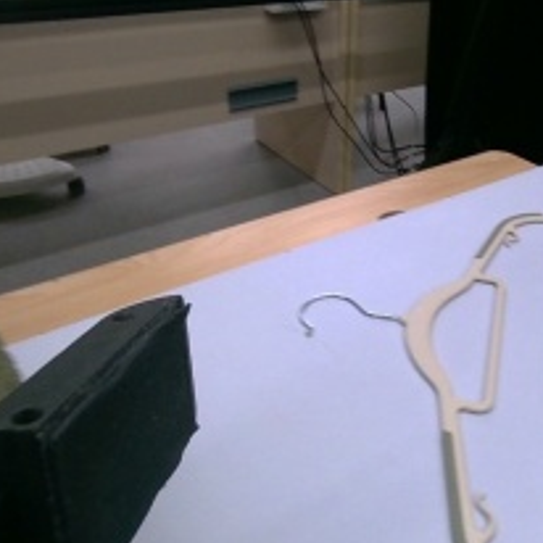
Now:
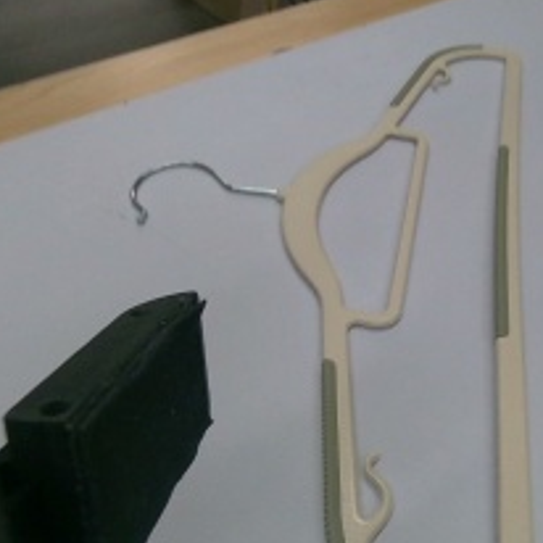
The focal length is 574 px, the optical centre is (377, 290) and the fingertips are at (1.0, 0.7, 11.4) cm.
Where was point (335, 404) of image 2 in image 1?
[453, 459]
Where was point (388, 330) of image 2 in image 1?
[486, 415]
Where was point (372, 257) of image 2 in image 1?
[471, 364]
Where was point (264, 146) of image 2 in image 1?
[387, 285]
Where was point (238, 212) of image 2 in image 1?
[374, 331]
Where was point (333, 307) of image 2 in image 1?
[446, 395]
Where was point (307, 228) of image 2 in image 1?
[423, 342]
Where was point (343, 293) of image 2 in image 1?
[453, 388]
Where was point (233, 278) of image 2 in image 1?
[374, 376]
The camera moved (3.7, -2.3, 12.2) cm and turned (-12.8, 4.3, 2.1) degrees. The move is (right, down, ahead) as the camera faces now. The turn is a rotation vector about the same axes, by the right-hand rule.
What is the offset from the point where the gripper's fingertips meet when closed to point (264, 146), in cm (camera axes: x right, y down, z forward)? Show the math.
In image 1: (387, 285)
Lens distortion: small
Without the rotation = (387, 285) rotated by (12.8, -4.3, -2.1) degrees = (341, 155)
Parallax in x = 341 - 264 = 77 px
Pixels from centre = 341 - 377 = -36 px
Depth = (focal length * move right - pixels from centre * move ahead) / parallax = (574 * 3.7 - (-36) * 12.2) / 77 = (2123.8 - (-439.2)) / 77 = 2563 / 77 = 33.3 cm
Right of the camera = (x - centre x) * depth / focal length = (264 - 377) * 33.3 / 574 = -6.6 cm
Down from the camera = (y - centre y) * depth / focal length = (146 - 290) * 33.3 / 574 = -8.4 cm
From the fingertips = (right, down, depth) - fingertips = (-6.6, -8.4, 33.3) - (1.0, 0.7, 11.4) = (-7.6, -9.1, 21.9) cm
Between the fingers? no
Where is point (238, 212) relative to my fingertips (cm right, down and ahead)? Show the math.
In image 1: (374, 331)
Lens distortion: small
Without the rotation = (374, 331) rotated by (12.8, -4.3, -2.1) degrees = (330, 203)
Parallax in x = 330 - 238 = 92 px
Pixels from centre = 330 - 377 = -47 px
Depth = (focal length * move right - pixels from centre * move ahead) / parallax = (574 * 3.7 - (-47) * 12.2) / 92 = (2123.8 - (-573.4)) / 92 = 2697.2 / 92 = 29.3 cm
Right of the camera = (x - centre x) * depth / focal length = (238 - 377) * 29.3 / 574 = -7.1 cm
Down from the camera = (y - centre y) * depth / focal length = (212 - 290) * 29.3 / 574 = -4.0 cm
From the fingertips = (right, down, depth) - fingertips = (-7.1, -4.0, 29.3) - (1.0, 0.7, 11.4) = (-8.1, -4.7, 17.9) cm
Between the fingers? no
